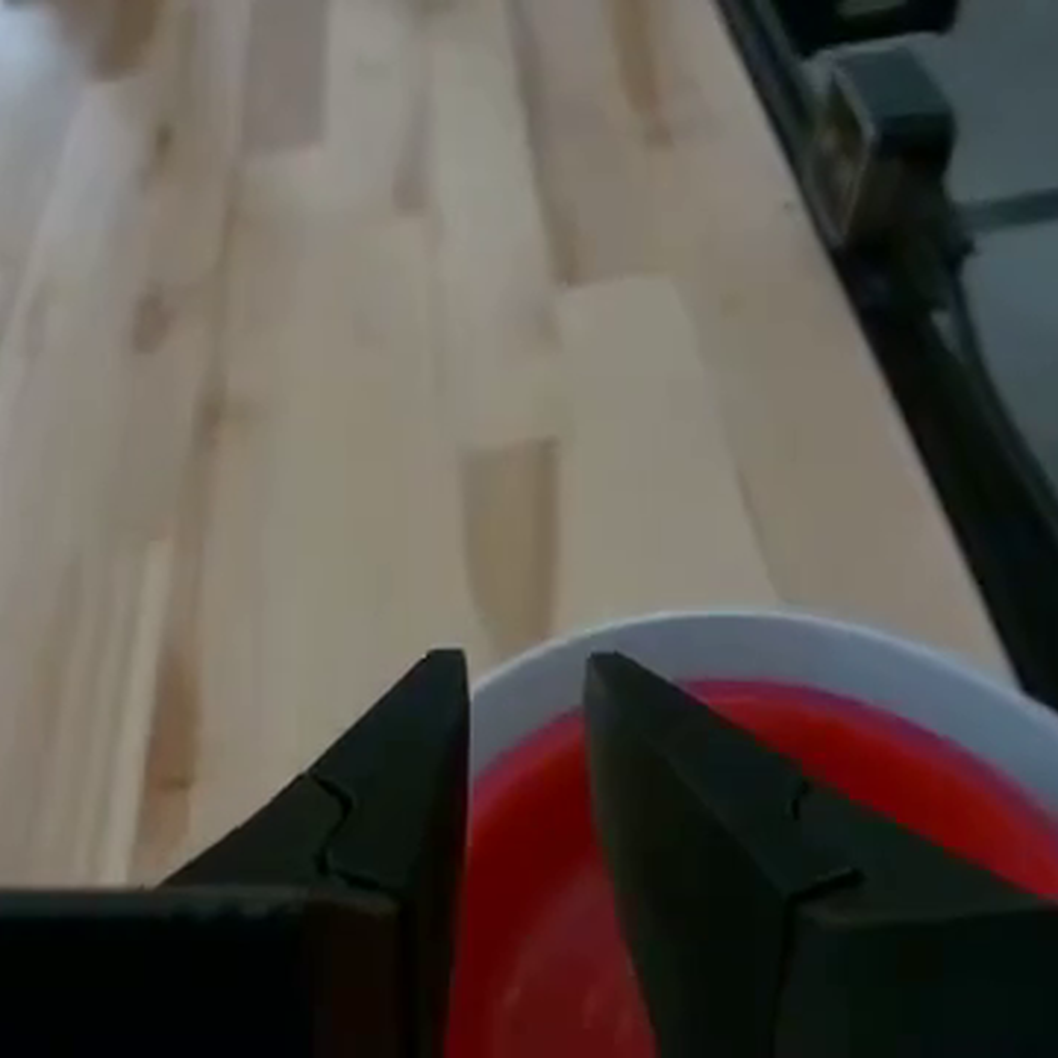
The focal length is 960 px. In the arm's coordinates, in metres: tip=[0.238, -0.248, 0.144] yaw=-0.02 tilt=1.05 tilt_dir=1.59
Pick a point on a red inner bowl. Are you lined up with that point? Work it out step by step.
Red inner bowl: pixel (548, 1000)
Going straight down, the gripper lands at: (524, 931)
Error right in the picture ~ 0.004 m
Error up in the picture ~ -0.010 m
Picture right, in the arm's axes = (cos(yaw), sin(yaw)) = (cos(-0.02), sin(-0.02)) = (1.000, -0.020)
Picture up, in the arm's axes = (-sin(yaw), cos(yaw)) = (0.020, 1.000)
Move = error right * picture right + error up * picture up = 0.004 * (1.000, -0.020) + (-0.010) * (0.020, 1.000) = (0.004, -0.010) m
New position = tip + move = (0.238, -0.248) + (0.004, -0.010) = (0.242, -0.258) m
Distance to move = sqrt(0.004**2 + (-0.010)**2) = 0.011 m
Lined up (within 0.02 m)? 0.011 < 0.02, so yes
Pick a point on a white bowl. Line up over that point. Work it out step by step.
White bowl: pixel (715, 645)
Going straight down, the gripper lands at: (524, 931)
Error right in the picture ~ 0.043 m
Error up in the picture ~ 0.055 m
Picture right, in the arm's axes = (cos(yaw), sin(yaw)) = (cos(-0.02), sin(-0.02)) = (1.000, -0.020)
Picture up, in the arm's axes = (-sin(yaw), cos(yaw)) = (0.020, 1.000)
Move = error right * picture right + error up * picture up = 0.043 * (1.000, -0.020) + 0.055 * (0.020, 1.000) = (0.044, 0.054) m
New position = tip + move = (0.238, -0.248) + (0.044, 0.054) = (0.282, -0.194) m
Distance to move = sqrt(0.044**2 + 0.054**2) = 0.070 m
Lined up to begin with (within 0.02 m)? 0.070 >= 0.02, so no
